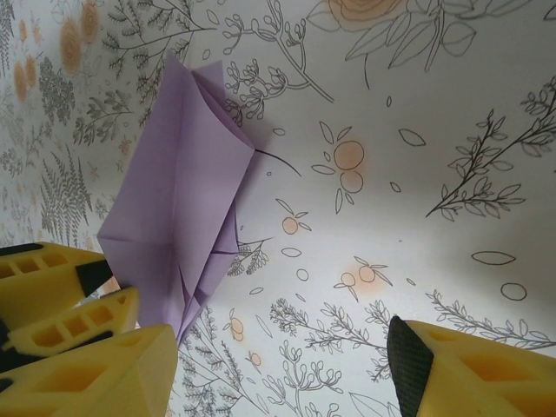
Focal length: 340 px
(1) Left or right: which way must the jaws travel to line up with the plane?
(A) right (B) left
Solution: B
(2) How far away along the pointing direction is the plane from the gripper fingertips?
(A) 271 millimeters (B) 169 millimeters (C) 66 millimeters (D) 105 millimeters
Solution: D
